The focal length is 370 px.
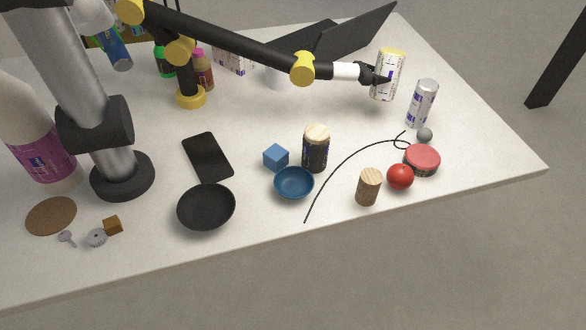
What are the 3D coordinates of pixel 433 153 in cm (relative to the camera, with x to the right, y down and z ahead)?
(33.5, -2.7, 86.3)

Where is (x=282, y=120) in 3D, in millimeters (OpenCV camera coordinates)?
(-28, -118, 976)

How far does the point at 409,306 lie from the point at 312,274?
40.2 cm

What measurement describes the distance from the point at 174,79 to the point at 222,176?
1.357ft

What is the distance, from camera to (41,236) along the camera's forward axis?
2.435ft

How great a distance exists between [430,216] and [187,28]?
4.535ft

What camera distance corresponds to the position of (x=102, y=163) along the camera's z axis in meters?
0.736

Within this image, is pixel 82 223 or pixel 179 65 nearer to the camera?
pixel 82 223

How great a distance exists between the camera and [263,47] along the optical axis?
83.3 centimetres

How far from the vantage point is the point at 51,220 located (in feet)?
2.498

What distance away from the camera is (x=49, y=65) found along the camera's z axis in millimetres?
547

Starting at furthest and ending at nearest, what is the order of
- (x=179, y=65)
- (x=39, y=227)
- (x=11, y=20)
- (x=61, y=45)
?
(x=179, y=65), (x=39, y=227), (x=61, y=45), (x=11, y=20)

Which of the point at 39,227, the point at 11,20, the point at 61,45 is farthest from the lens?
the point at 39,227

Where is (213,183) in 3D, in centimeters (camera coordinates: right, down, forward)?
(-17.2, 3.9, 80.5)

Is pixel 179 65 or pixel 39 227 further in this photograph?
pixel 179 65

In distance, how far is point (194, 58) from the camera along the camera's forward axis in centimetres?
97.5

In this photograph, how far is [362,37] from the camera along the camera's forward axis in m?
1.129

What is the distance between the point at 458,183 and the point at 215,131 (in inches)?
23.86

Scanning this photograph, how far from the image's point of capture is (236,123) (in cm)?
96.3

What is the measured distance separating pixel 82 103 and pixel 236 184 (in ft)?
1.131

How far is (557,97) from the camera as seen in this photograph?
2339 millimetres

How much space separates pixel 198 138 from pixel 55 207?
1.085ft
